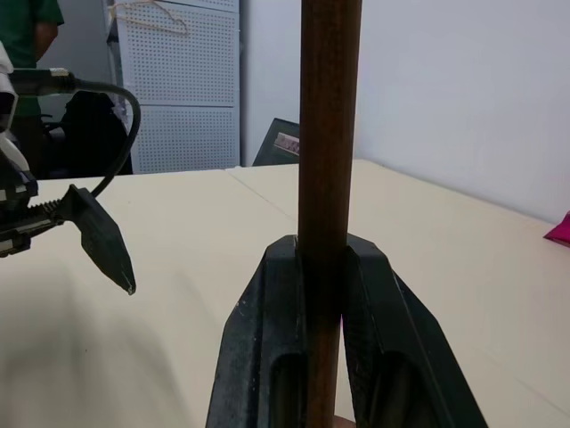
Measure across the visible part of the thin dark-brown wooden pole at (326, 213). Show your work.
Physical span ≈ 1.1 cm
Edge pixels: (299, 213), (347, 214)
Apparent span = √((347 − 299)² + (214 − 213)²) = 48 px
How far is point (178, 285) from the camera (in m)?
0.319
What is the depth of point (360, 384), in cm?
6.8
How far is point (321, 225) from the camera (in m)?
0.080
